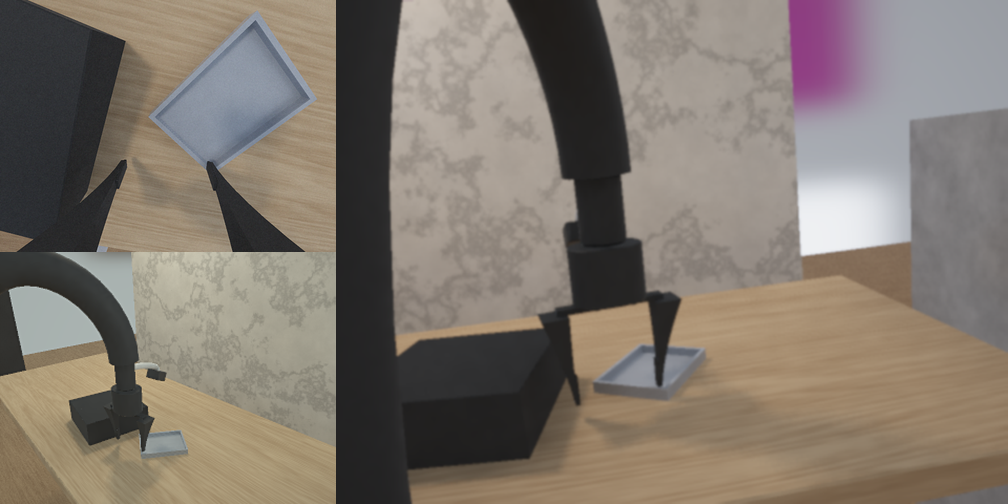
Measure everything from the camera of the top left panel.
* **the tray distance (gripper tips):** 0.088 metres
